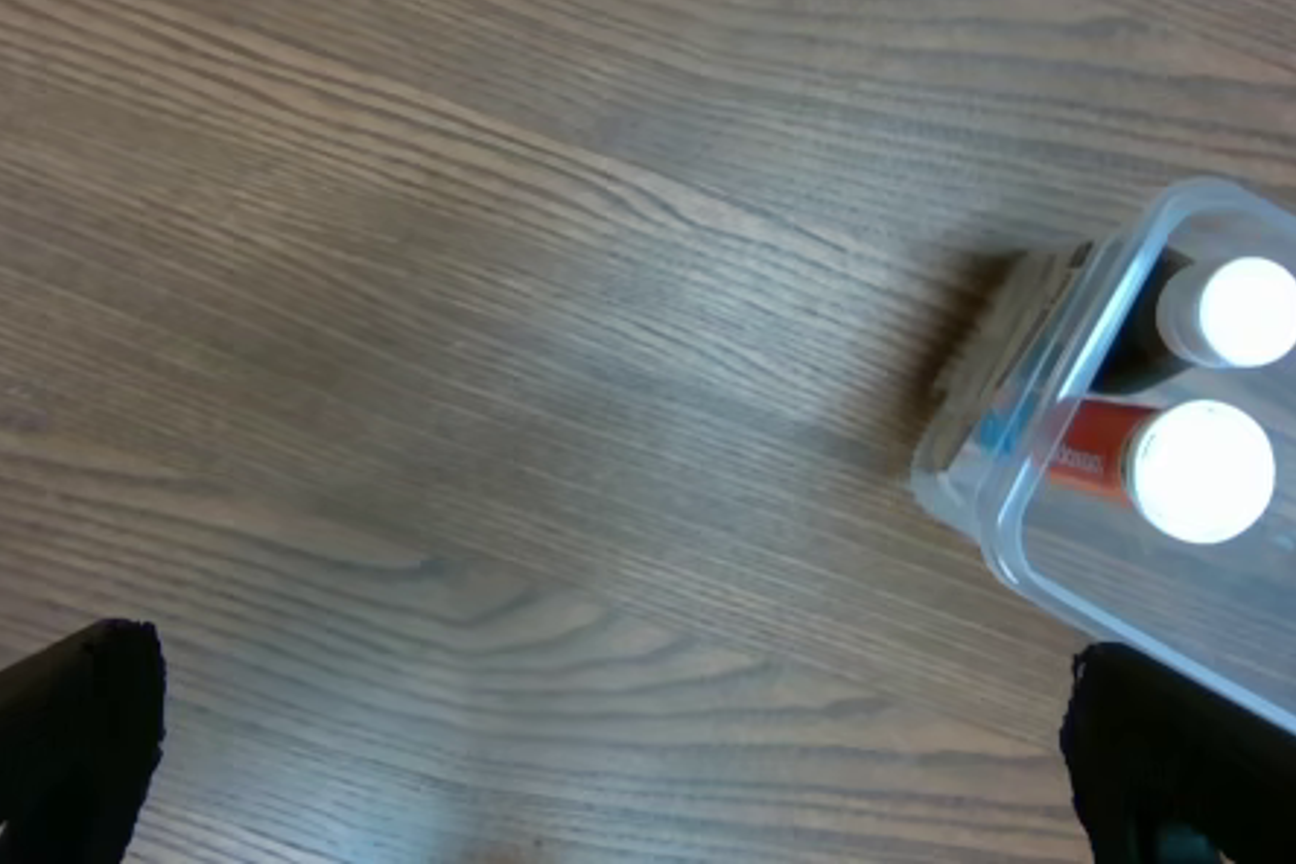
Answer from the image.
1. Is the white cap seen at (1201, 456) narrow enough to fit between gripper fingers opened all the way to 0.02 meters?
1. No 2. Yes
1
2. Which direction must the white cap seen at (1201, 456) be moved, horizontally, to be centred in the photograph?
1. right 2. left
2
